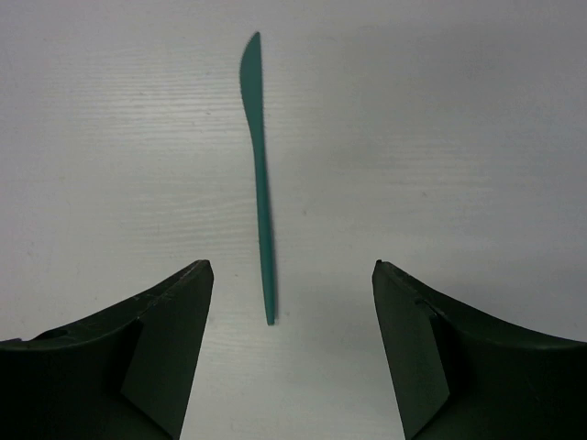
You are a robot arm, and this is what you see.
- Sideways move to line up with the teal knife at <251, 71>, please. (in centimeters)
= left: 2.6
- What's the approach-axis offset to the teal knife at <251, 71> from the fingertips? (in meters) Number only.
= 0.140
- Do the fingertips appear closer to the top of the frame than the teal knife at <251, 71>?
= no
